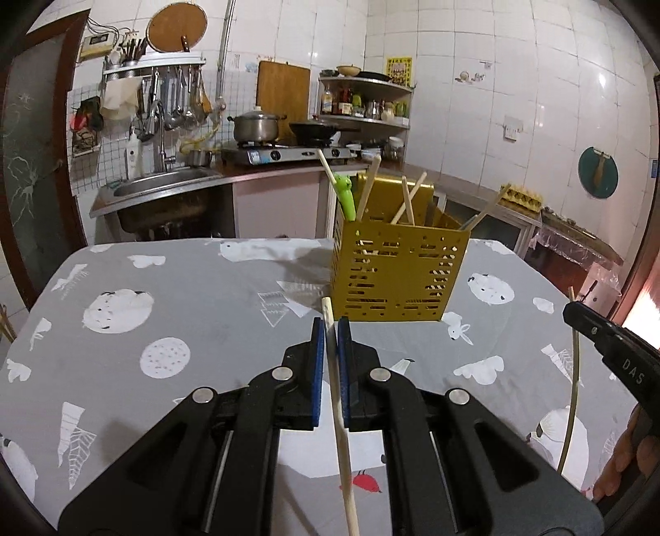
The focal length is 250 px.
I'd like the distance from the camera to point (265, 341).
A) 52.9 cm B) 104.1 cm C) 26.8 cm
C
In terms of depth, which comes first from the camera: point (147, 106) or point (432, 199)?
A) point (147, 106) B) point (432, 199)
B
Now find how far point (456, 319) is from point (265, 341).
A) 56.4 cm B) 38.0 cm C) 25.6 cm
C
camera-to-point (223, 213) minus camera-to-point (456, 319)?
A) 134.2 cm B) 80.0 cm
B
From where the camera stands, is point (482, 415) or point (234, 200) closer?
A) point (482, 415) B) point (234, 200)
A
